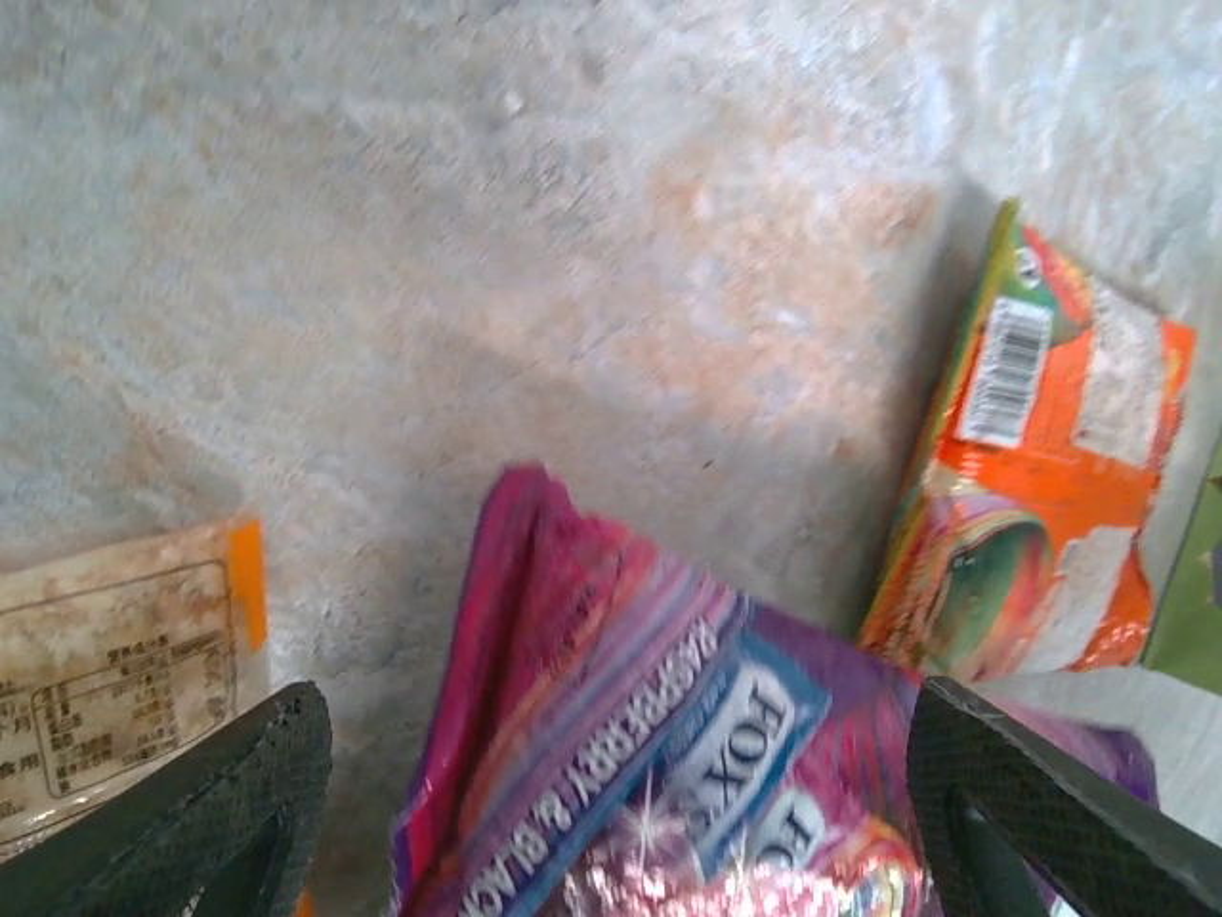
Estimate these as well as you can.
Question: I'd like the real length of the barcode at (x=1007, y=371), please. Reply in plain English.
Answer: The estimated length of the barcode at (x=1007, y=371) is 3.6 cm.

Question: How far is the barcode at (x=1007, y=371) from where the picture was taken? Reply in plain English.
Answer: The barcode at (x=1007, y=371) is at a depth of 18.9 cm.

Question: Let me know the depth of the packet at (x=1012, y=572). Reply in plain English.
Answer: The image puts the packet at (x=1012, y=572) at a depth of 20.6 cm.

